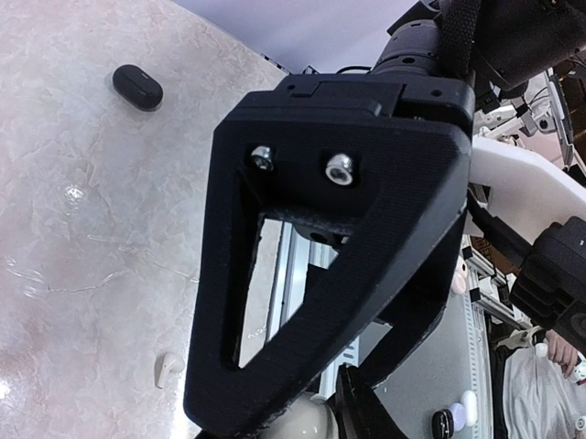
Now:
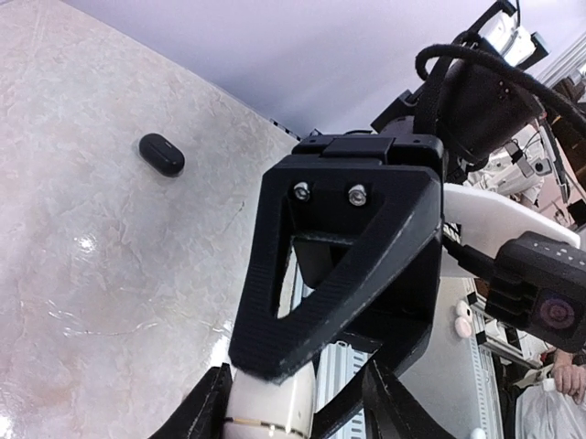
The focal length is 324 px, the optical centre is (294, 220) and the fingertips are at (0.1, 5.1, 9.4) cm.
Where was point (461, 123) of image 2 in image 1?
[496, 41]
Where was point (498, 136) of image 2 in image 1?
[539, 61]
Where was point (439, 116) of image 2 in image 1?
[474, 37]
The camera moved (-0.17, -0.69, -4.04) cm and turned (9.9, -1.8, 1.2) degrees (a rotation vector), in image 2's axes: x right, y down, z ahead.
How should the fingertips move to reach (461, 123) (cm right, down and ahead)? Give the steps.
Same point in image 1: (496, 41)
Lens distortion: too large to triangulate
Depth by eye ≈ 16.0 cm
Right of the camera ≈ 9.4 cm
Down from the camera ≈ -5.4 cm
From the fingertips = (right, down, depth) - fingertips = (9.4, -5.4, 16.0) - (0.1, 5.1, 9.4) = (9.3, -10.5, 6.6) cm
Between the fingers? no
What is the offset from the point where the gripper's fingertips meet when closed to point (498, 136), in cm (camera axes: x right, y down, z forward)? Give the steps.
Same point in image 1: (539, 61)
Lens distortion: too large to triangulate
Depth by eye ≈ 15.3 cm
Right of the camera ≈ 11.5 cm
Down from the camera ≈ -4.7 cm
From the fingertips = (right, down, depth) - fingertips = (11.5, -4.7, 15.3) - (0.1, 5.1, 9.4) = (11.4, -9.8, 5.9) cm
Between the fingers? no
